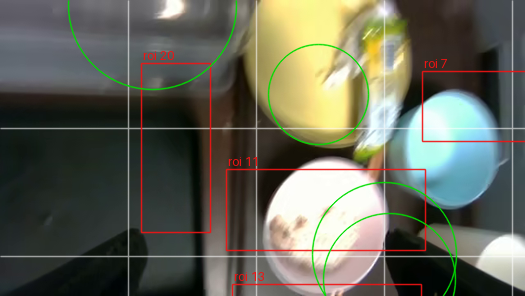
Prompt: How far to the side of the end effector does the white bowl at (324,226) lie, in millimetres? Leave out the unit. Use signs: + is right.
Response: +65

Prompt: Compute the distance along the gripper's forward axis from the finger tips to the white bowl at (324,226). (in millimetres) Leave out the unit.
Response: 150

